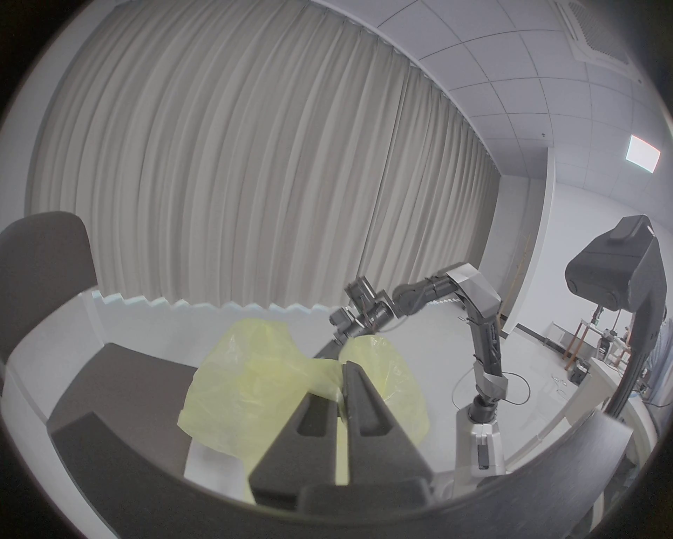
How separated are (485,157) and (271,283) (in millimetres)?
3655

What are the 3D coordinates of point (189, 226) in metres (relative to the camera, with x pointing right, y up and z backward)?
(-1.031, 0.313, -1.029)

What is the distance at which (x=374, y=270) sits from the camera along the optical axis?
1.859 metres

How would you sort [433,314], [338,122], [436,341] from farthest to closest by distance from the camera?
[433,314], [436,341], [338,122]

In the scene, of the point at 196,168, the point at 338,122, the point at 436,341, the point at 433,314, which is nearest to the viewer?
the point at 196,168

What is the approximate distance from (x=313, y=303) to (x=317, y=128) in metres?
1.501

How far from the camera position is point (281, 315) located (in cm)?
148.6

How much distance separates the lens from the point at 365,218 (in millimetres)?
1596

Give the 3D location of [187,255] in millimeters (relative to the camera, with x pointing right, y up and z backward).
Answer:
(-1089, 115, -1081)

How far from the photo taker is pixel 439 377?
1.152 m

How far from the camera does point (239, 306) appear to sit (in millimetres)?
1409

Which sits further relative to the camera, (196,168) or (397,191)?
(397,191)

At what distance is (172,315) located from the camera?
1.024 metres

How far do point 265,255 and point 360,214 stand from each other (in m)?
0.882

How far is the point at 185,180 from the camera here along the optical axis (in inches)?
36.44

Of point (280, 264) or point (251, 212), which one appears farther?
point (280, 264)

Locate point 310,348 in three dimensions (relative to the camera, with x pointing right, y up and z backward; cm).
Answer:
(-18.4, -53.0, -119.0)

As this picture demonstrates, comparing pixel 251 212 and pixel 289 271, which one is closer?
pixel 251 212

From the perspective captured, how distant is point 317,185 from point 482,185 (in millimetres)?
2812

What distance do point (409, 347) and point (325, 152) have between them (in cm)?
174.9

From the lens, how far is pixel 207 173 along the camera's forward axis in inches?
38.52

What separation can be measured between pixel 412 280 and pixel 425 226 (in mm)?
671

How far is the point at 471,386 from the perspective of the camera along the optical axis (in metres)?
1.064
